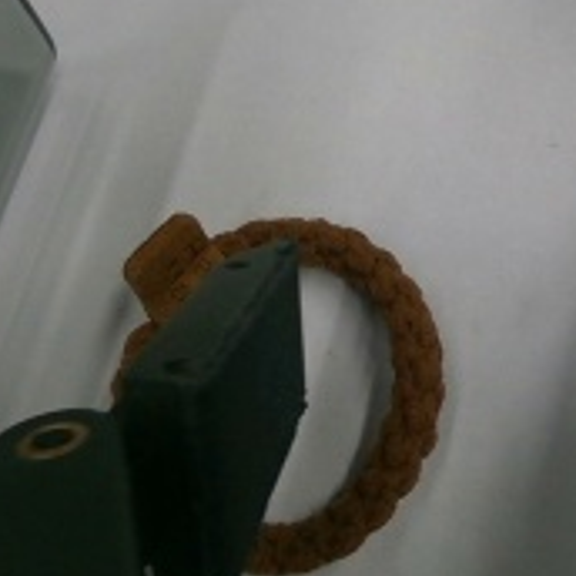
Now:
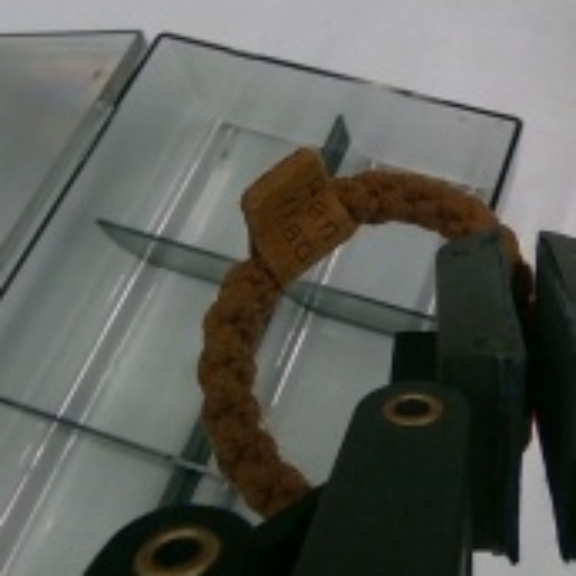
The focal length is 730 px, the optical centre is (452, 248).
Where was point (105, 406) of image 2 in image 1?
out of view
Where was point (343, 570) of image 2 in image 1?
on the gripper
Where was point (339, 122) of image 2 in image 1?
out of view
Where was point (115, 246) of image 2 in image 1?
out of view
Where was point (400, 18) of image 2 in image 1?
out of view
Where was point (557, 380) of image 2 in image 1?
on the gripper
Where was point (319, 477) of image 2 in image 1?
out of view
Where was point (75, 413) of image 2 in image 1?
out of view
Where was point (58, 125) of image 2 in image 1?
out of view
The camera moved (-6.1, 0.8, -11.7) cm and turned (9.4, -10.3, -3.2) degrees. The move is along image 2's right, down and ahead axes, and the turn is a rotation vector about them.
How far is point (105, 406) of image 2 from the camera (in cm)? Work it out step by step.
Match in image 1: out of view, so can't triangulate
Depth by eye: about 22.5 cm
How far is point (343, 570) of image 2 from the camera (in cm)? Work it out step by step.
Match in image 1: it moves with the camera, so can't triangulate
Depth by eye: about 5.0 cm
